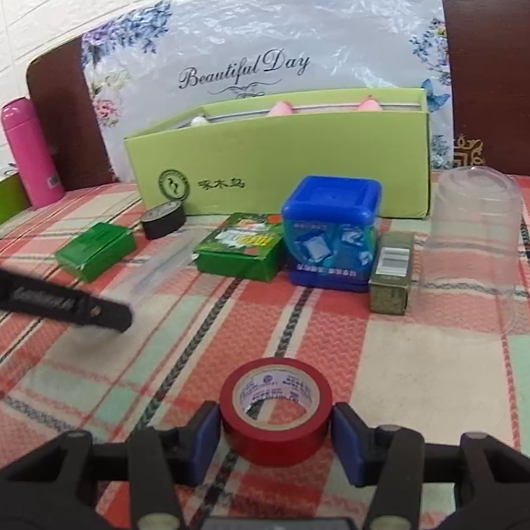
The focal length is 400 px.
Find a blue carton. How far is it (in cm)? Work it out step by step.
Location: (330, 213)
Endpoints: (284, 227), (376, 236)
Size in pixels = √((376 - 284)² + (236 - 227)²) = 92 px
True size ≈ 5.4 cm
Distance from the camera = focal length × true size / size in pixels = 400 × 5.4 / 92 = 23.5 cm
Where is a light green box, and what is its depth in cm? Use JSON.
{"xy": [229, 165], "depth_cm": 32.4}
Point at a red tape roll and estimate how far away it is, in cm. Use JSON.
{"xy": [265, 444], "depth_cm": 12.7}
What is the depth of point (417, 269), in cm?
25.4
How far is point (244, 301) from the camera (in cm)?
25.0
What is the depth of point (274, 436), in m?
0.127
